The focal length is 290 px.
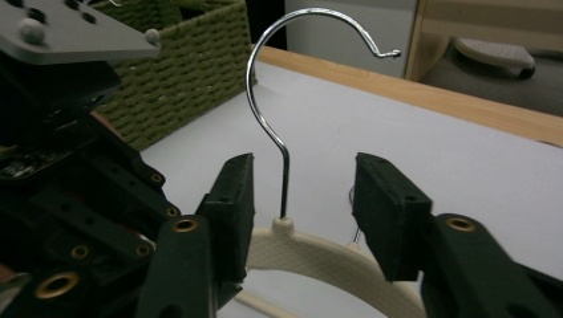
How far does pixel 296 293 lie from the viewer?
8.24 inches

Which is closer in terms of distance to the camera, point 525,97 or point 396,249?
point 396,249

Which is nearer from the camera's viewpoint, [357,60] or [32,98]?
[32,98]

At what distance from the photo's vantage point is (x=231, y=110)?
40.4cm

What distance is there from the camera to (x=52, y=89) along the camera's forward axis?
100mm

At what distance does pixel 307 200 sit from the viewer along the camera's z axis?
273mm

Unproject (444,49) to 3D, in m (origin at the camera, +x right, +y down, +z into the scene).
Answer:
(0.965, -0.646, 1.696)

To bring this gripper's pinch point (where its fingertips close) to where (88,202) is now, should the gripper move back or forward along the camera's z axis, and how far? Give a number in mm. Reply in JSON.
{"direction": "forward", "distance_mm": 26}

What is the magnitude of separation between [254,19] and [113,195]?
3.773ft

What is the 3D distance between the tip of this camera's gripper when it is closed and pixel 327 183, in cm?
17.9

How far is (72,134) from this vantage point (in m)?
0.131

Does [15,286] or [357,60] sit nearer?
[15,286]

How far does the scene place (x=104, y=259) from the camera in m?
0.109

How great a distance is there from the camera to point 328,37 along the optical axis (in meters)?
1.519

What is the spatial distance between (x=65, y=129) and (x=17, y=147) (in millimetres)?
22

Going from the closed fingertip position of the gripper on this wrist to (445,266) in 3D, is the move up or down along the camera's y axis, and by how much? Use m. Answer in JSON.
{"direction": "down", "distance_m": 0.017}

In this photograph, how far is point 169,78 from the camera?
34.4 centimetres

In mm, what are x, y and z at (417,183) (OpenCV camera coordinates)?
(130, 24, 274)

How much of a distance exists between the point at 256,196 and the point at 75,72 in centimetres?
19.6

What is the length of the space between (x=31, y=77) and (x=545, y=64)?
2133mm

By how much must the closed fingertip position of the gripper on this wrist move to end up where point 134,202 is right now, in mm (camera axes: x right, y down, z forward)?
(-79, 14, 26)

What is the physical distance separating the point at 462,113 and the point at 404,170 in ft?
0.534

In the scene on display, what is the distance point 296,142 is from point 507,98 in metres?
1.480

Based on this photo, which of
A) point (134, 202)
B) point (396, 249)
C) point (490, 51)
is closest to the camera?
point (396, 249)

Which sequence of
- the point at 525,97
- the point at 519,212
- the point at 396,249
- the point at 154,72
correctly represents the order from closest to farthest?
the point at 396,249
the point at 519,212
the point at 154,72
the point at 525,97

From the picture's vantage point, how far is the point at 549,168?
10.61 inches

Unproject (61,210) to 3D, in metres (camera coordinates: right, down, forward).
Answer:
(-0.083, 0.019, 0.108)
